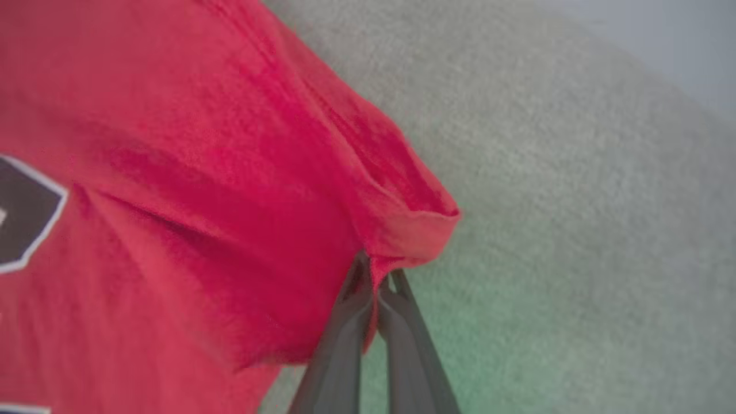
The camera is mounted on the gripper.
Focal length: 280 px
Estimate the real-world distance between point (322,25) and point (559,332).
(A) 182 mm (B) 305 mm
A
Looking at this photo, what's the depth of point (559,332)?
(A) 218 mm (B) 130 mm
B
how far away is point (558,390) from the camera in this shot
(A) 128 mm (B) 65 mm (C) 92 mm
A
